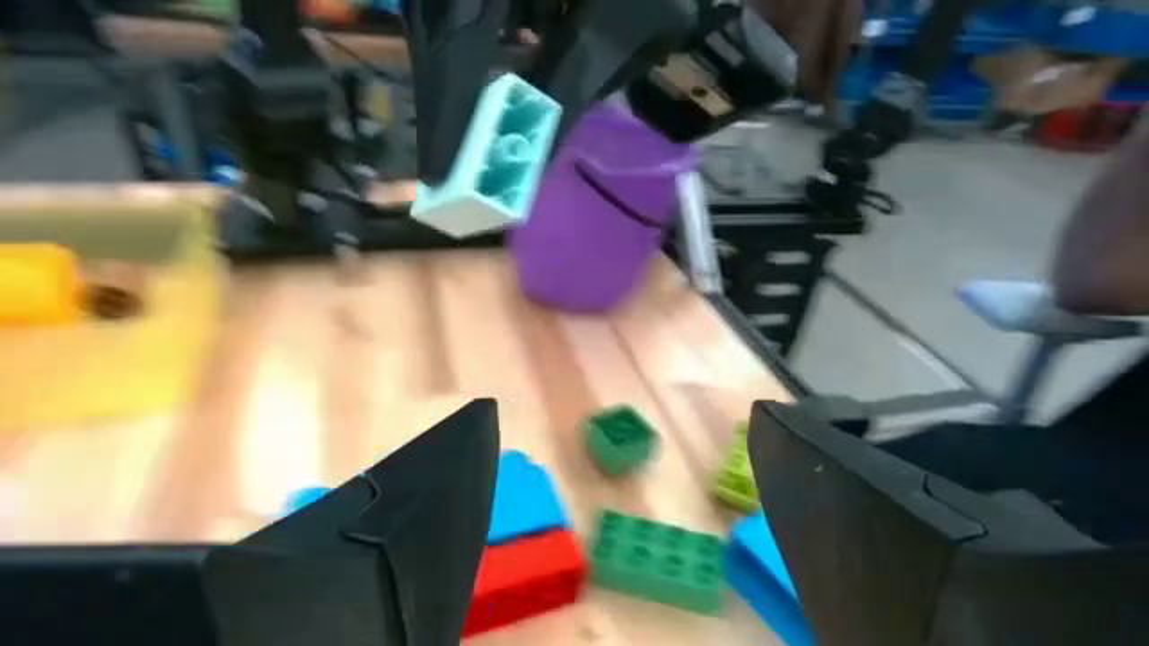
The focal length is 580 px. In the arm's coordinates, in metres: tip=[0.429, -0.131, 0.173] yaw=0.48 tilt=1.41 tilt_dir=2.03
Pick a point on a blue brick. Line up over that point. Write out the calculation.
Blue brick: pixel (480, 203)
Spot straight below the gripper: below the picture
Gap right in the picture ≈ -0.036 m
Gap up in the picture ≈ 0.052 m
Picture right, in the arm's axes = (cos(yaw), sin(yaw)) = (cos(0.48), sin(0.48)) = (0.887, 0.462)
Picture up, in the arm's axes = (-sin(yaw), cos(yaw)) = (-0.462, 0.887)
Move = gap right × picture right + gap up × picture up = -0.036 × (0.887, 0.462) + 0.052 × (-0.462, 0.887) = (-0.056, 0.029) m
Goal = tip + move = (0.429, -0.131) + (-0.056, 0.029) = (0.373, -0.102) m
Length of the move = √((-0.056)² + 0.029²) = 0.063 m
Lined up before moving (within 0.02 m)? 0.063 ≥ 0.02, so no
